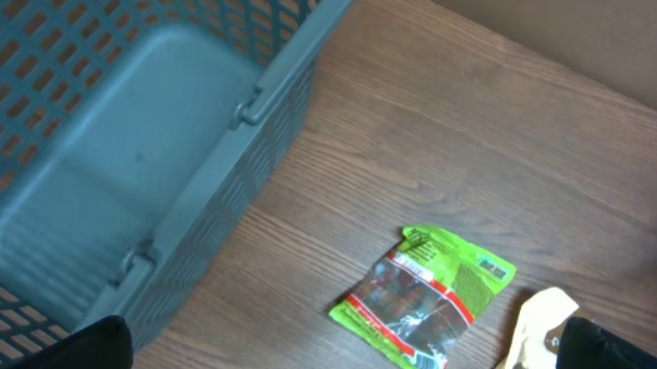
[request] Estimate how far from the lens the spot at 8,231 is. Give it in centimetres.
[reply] approx. 46.5cm
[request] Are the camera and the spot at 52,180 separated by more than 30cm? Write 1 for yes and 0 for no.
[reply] 1
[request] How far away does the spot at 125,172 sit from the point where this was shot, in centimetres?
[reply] approx. 49.0cm
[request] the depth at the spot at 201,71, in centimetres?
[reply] approx. 52.6cm
